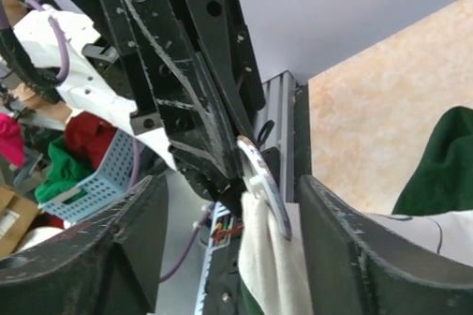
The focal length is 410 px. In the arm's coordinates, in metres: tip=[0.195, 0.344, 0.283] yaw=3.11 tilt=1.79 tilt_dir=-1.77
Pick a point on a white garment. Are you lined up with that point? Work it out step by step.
White garment: at (273, 272)
Spot straight below the gripper: (244, 197)
Gap right in the picture ≈ 0.002 m
Gap up in the picture ≈ -0.024 m
Picture right, in the arm's axes = (cos(yaw), sin(yaw)) = (cos(3.11), sin(3.11)) = (-1.000, 0.032)
Picture up, in the arm's axes = (-sin(yaw), cos(yaw)) = (-0.032, -1.000)
Move = gap right × picture right + gap up × picture up = 0.002 × (-1.000, 0.032) + (-0.024) × (-0.032, -1.000) = (-0.001, 0.024) m
Goal = tip + move = (0.195, 0.344) + (-0.001, 0.024) = (0.194, 0.368) m
Length of the move = √((-0.001)² + 0.024²) = 0.024 m
Lined up (within 0.02 m)? 0.024 ≥ 0.02, so no
